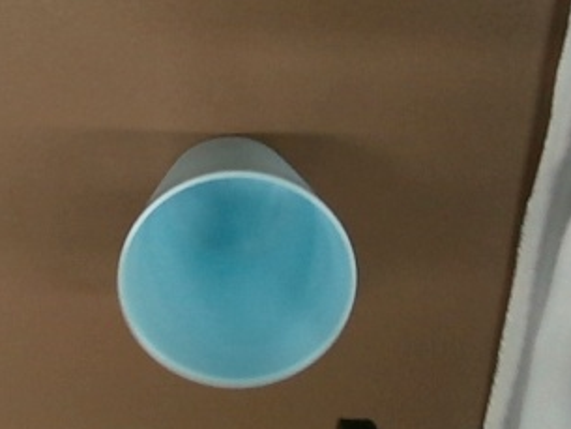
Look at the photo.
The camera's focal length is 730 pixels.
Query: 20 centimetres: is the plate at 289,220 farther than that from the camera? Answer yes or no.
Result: Not in this picture
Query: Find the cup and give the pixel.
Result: 236,289
